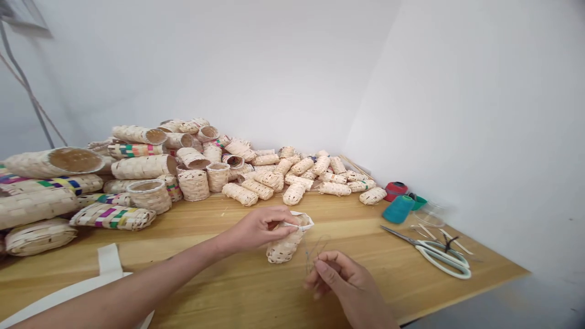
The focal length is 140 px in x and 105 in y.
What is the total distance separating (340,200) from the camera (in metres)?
0.519

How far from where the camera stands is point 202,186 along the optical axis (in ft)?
1.351

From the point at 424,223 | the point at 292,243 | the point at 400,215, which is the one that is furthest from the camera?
the point at 424,223

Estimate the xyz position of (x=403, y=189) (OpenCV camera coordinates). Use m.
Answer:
(0.408, 0.115, 0.525)

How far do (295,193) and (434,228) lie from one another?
0.434 metres

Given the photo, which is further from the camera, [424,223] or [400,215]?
[424,223]

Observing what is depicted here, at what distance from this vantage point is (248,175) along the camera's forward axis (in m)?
0.520

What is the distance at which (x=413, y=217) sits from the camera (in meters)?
0.473

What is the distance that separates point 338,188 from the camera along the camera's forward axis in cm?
52.1

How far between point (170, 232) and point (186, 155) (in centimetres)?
25.9

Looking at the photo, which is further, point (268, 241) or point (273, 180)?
point (273, 180)

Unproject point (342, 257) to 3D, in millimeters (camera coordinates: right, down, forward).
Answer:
(77, 183, 215)

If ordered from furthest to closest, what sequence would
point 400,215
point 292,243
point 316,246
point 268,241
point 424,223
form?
point 424,223, point 400,215, point 316,246, point 292,243, point 268,241

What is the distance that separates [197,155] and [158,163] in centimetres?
9.3

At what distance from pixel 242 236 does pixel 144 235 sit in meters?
0.243

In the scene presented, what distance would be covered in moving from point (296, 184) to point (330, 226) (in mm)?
192

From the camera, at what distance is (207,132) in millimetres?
586

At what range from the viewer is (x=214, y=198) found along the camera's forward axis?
0.444m

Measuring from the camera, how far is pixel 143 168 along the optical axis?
37.6 cm

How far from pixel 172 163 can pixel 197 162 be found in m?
0.064

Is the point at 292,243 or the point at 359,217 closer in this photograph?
the point at 292,243

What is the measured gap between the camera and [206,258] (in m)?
0.191

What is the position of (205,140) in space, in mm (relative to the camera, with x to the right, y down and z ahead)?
(-331, -130, 561)
